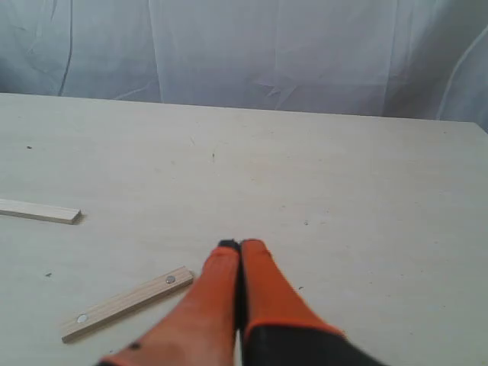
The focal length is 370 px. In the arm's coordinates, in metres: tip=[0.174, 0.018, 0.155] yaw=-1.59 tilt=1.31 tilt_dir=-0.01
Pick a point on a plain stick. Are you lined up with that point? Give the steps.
Plain stick: pixel (40, 211)
Going straight down, the gripper lands: below the image
Offset right in the image ≈ -0.213 m
Offset up in the image ≈ 0.225 m
Image right, in the arm's axes = (cos(yaw), sin(yaw)) = (cos(-1.59), sin(-1.59)) = (-0.019, -1.000)
Image up, in the arm's axes = (-sin(yaw), cos(yaw)) = (1.000, -0.019)
Move = offset right × image right + offset up × image up = -0.213 × (-0.019, -1.000) + 0.225 × (1.000, -0.019) = (0.229, 0.209) m
Goal = tip + move = (0.174, 0.018) + (0.229, 0.209) = (0.403, 0.227) m
Length of the move = √(0.229² + 0.209²) = 0.310 m
Lined up (within 0.02 m)? 0.310 ≥ 0.02, so no
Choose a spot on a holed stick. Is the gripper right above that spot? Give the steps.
Holed stick: pixel (127, 303)
Going straight down, the gripper lands: below the image
Offset right in the image ≈ -0.094 m
Offset up in the image ≈ 0.115 m
Image right, in the arm's axes = (cos(yaw), sin(yaw)) = (cos(-1.59), sin(-1.59)) = (-0.019, -1.000)
Image up, in the arm's axes = (-sin(yaw), cos(yaw)) = (1.000, -0.019)
Move = offset right × image right + offset up × image up = -0.094 × (-0.019, -1.000) + 0.115 × (1.000, -0.019) = (0.117, 0.092) m
Goal = tip + move = (0.174, 0.018) + (0.117, 0.092) = (0.291, 0.110) m
Length of the move = √(0.117² + 0.092²) = 0.149 m
Lined up (within 0.02 m)? 0.149 ≥ 0.02, so no
